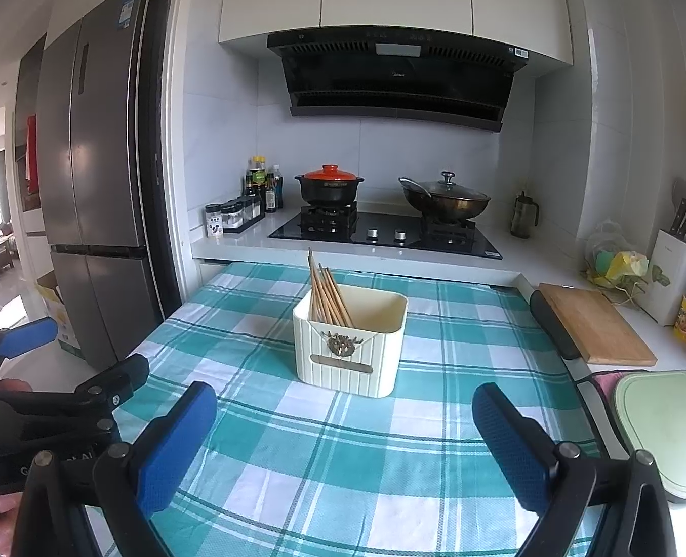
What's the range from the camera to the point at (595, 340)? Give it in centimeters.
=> 45.0 centimeters
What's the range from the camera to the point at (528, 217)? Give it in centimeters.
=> 112.2 centimeters
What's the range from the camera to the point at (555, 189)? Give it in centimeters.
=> 93.2 centimeters
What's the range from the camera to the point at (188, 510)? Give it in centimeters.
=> 25.6 centimeters
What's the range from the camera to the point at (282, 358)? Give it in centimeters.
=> 54.0 centimeters
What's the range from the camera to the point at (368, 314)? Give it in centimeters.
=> 53.2 centimeters
